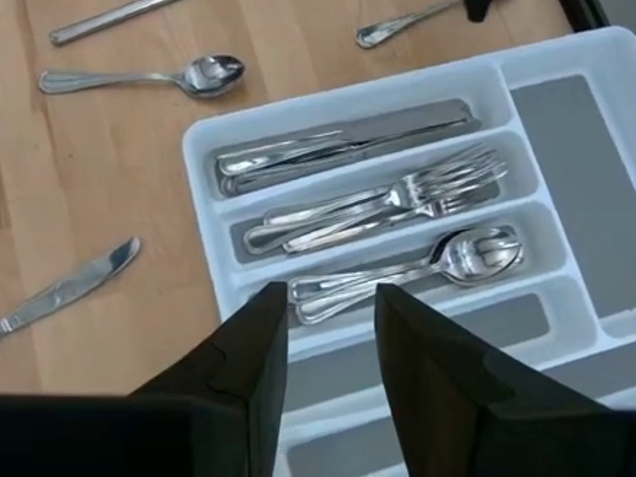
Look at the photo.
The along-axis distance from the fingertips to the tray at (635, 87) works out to 31.4 centimeters.
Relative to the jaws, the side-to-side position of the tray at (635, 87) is 28.3 centimeters right.
